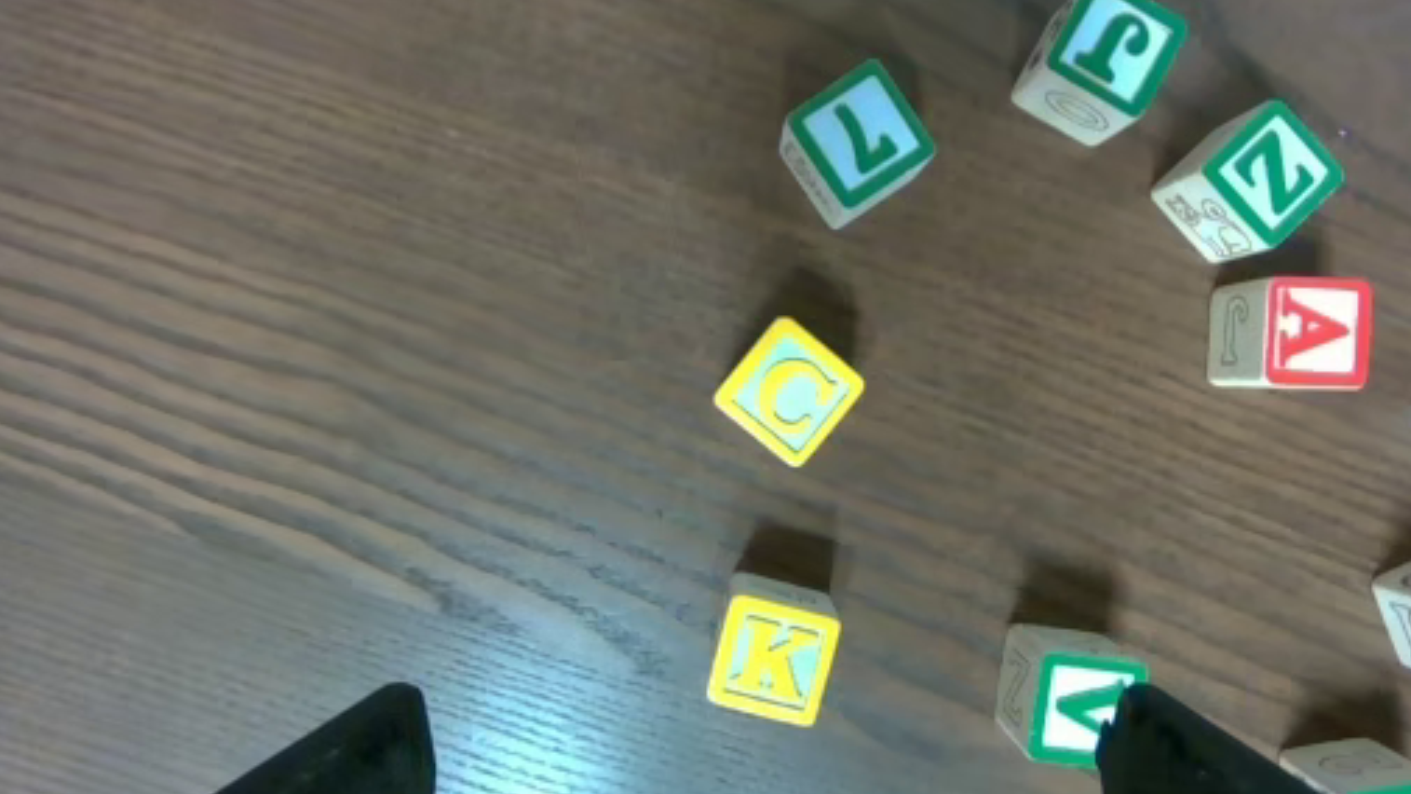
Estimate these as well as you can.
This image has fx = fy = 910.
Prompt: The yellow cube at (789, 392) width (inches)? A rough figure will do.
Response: The yellow cube at (789, 392): about 1 in.

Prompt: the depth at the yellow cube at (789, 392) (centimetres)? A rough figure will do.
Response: It's 24 cm away.

